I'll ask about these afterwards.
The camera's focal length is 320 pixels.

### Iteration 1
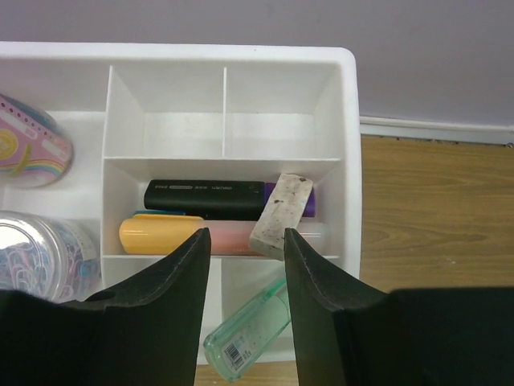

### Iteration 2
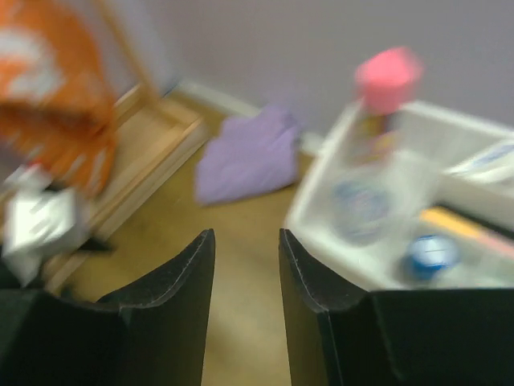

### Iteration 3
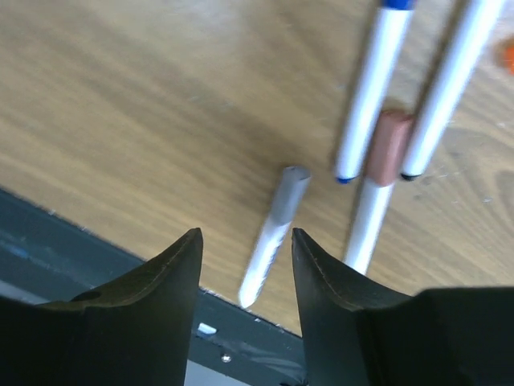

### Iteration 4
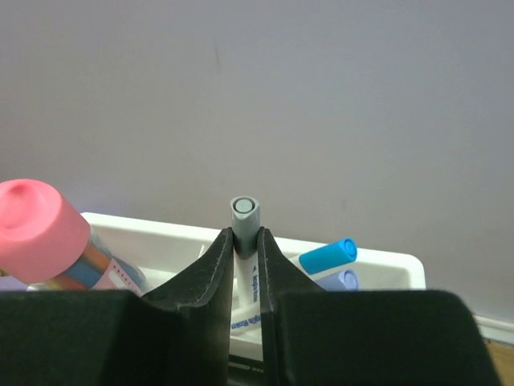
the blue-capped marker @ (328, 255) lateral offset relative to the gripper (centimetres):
right: 4
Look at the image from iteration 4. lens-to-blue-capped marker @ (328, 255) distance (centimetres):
16
